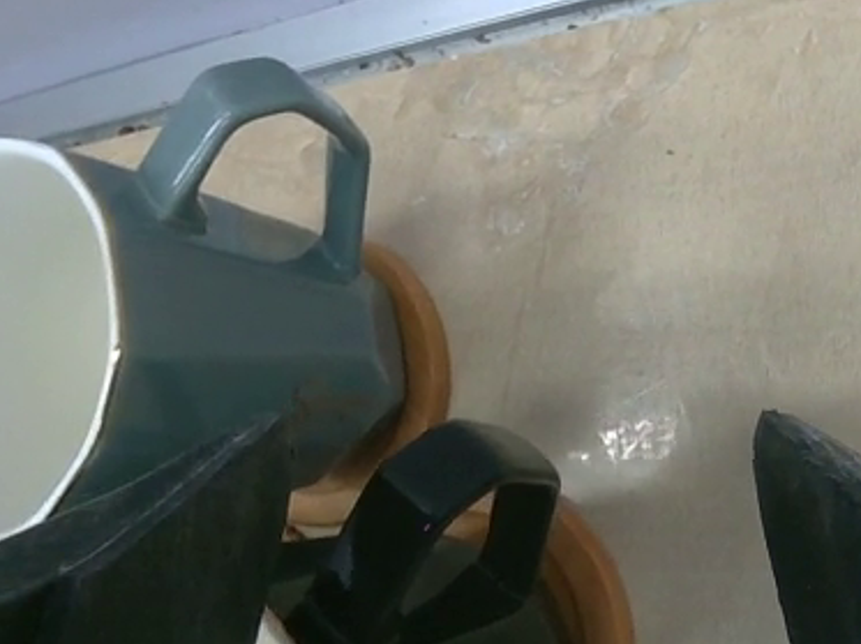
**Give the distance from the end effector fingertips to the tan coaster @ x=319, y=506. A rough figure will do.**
147 mm

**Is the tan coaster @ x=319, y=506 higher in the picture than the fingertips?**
no

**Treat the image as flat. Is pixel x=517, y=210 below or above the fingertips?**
above

